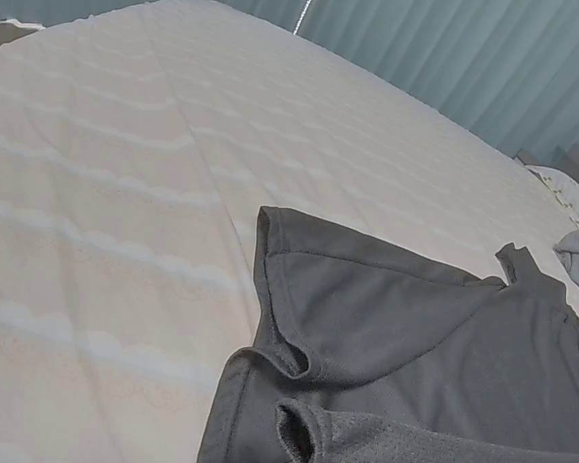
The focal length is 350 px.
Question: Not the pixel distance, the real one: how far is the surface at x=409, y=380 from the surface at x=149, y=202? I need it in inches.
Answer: About 10.0 in.

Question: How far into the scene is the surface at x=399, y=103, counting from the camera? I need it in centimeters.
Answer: About 108.5 cm.

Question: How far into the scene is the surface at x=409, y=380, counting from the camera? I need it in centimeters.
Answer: About 24.3 cm.

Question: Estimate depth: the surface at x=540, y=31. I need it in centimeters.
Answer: About 138.0 cm.

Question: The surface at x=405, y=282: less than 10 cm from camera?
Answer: No.

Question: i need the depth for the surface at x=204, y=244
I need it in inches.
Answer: About 10.8 in.

